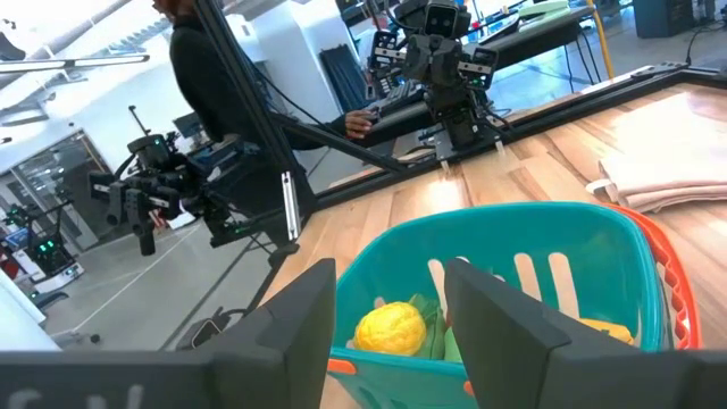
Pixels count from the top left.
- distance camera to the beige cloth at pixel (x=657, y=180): 372 mm
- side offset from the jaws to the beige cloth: 292 mm right
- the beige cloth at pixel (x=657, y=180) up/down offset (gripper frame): 49 mm down
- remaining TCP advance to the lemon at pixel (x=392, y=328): 126 mm
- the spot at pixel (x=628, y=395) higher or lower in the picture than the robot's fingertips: lower
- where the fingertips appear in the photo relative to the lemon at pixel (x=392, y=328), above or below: above
